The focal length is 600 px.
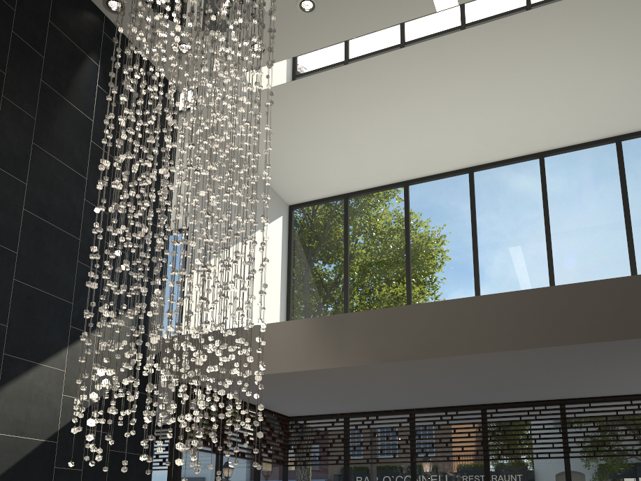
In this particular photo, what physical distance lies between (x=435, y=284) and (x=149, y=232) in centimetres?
414

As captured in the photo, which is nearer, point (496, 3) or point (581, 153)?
point (496, 3)

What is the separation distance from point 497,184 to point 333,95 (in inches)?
96.4

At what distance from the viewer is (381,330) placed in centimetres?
524

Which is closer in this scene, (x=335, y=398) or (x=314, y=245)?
(x=335, y=398)

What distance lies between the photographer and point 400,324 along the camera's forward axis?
5.19 m

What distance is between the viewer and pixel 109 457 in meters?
4.83

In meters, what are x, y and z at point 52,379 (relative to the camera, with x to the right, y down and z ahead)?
(-2.04, 1.05, 4.50)

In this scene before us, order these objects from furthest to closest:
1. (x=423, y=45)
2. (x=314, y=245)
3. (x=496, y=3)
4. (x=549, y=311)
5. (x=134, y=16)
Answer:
(x=314, y=245) > (x=423, y=45) > (x=496, y=3) > (x=134, y=16) > (x=549, y=311)

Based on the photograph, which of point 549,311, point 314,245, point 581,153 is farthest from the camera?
point 314,245

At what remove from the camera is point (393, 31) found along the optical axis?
20.4 ft

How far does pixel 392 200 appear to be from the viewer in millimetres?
8498

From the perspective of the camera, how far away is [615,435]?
6.08 metres

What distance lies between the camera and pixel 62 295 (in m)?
4.81

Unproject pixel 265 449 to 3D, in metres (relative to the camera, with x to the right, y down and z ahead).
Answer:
(-0.68, 2.50, 7.01)

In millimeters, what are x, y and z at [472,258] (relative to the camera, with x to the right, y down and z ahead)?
(1914, 228, 7672)

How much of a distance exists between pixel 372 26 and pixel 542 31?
5.22ft

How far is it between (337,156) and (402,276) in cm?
173

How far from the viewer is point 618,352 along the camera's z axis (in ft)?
15.5

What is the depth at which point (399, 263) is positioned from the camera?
8.06 metres

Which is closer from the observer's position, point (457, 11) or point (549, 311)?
point (549, 311)

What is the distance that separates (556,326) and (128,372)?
365 centimetres

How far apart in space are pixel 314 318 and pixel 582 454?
3.37 m
